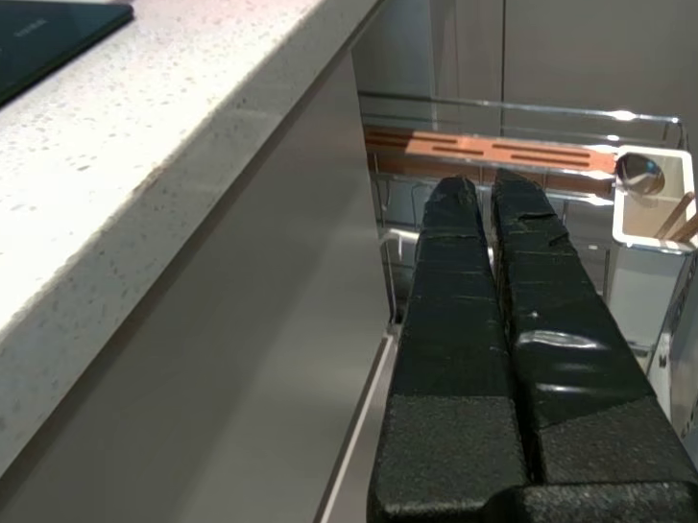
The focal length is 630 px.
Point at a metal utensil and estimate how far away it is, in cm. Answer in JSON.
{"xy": [638, 172], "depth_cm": 62.6}
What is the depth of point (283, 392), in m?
0.42
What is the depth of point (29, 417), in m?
0.19
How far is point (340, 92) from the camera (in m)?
0.46
